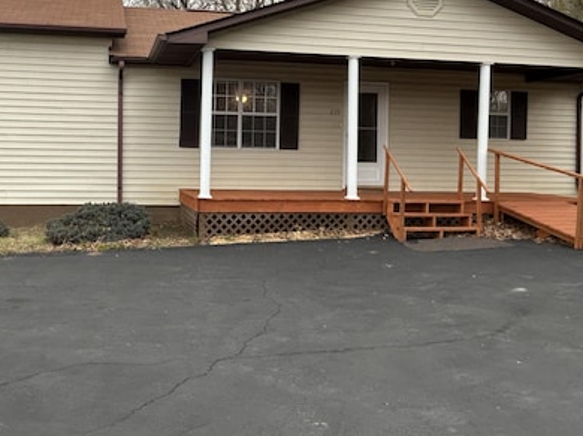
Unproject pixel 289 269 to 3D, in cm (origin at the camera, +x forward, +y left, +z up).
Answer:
(761, 4, -62)

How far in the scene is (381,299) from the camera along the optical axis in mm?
6300

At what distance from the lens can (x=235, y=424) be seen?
3332 mm

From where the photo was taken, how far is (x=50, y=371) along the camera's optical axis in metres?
4.01

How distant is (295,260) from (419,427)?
4789 millimetres

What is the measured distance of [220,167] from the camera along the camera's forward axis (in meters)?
11.3

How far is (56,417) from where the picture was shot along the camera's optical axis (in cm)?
330

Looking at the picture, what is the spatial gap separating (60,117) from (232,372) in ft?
25.8

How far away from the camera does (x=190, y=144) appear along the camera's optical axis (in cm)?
1115

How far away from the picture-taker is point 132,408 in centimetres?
348

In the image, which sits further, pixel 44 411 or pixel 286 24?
pixel 286 24

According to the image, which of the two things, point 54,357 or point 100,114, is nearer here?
point 54,357

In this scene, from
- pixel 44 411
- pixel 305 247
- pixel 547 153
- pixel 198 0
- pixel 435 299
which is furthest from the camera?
pixel 198 0

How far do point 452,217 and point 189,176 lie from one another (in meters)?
4.69

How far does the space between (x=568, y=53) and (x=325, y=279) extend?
22.2ft

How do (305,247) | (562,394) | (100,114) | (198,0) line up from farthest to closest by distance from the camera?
(198,0), (100,114), (305,247), (562,394)

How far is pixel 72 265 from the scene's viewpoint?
25.1 feet

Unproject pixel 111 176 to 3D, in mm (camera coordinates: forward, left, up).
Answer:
(10833, 3293, 745)

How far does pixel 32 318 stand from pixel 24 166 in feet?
19.6

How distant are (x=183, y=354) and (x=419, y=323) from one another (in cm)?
214

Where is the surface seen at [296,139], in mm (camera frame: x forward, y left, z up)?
(11652, -92, 1513)

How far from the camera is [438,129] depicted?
12467mm

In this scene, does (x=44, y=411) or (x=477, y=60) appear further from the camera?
(x=477, y=60)
